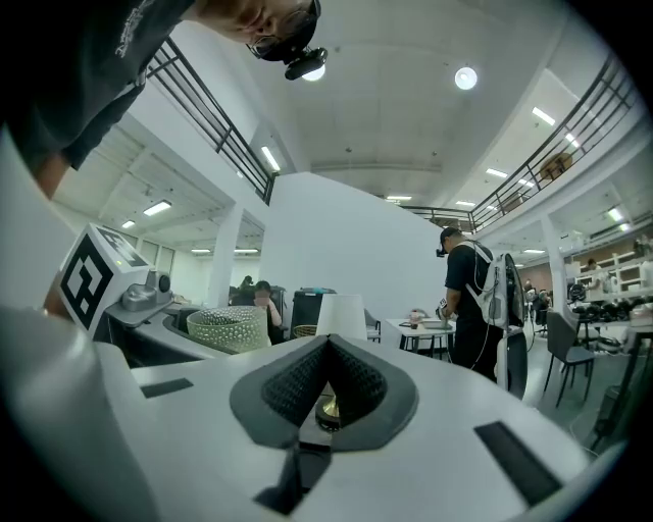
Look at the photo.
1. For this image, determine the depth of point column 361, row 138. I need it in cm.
approx. 427.2 cm
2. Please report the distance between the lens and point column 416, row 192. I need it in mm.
approx. 6303 mm
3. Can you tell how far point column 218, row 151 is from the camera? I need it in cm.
approx. 177.3 cm
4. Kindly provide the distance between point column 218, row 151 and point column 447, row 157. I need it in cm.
approx. 666.9 cm
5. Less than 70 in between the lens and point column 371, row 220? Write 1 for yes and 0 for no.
0
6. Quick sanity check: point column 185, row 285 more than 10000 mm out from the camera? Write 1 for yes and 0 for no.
0
